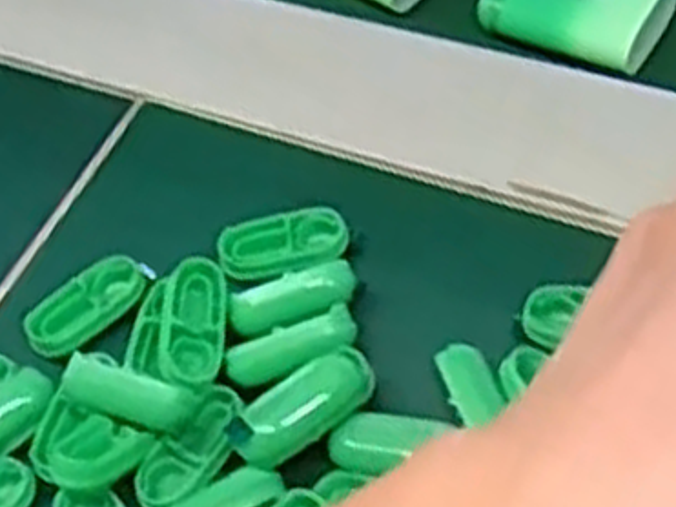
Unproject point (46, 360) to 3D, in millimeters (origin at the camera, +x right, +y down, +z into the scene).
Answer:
(-77, 28, 358)

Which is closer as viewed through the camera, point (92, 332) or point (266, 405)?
point (266, 405)

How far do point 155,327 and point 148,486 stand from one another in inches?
1.54

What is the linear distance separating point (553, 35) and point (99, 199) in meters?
0.143

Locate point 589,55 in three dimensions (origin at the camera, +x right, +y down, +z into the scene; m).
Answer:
(0.072, -0.056, 0.387)

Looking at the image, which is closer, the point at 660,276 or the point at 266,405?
the point at 660,276

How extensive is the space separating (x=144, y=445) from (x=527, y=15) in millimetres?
169

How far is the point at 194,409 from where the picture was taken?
0.331 m

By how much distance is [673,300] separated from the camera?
228 mm

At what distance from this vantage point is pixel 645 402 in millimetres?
219

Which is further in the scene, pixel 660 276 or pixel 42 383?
pixel 42 383

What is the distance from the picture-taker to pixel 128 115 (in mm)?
411

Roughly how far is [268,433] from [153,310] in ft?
0.167

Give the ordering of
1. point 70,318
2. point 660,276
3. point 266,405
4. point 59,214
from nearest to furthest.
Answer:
point 660,276, point 266,405, point 70,318, point 59,214

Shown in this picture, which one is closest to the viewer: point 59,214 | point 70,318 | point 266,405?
point 266,405

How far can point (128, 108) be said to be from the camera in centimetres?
41.2

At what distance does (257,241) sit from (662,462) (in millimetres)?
169

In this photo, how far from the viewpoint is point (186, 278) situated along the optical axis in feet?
1.131

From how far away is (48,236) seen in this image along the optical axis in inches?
15.50

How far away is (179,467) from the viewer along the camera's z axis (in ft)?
1.088

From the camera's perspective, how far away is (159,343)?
33.8 cm

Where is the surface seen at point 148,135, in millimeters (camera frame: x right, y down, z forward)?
(-58, -36, 415)

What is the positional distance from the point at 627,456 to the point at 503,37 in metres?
0.213
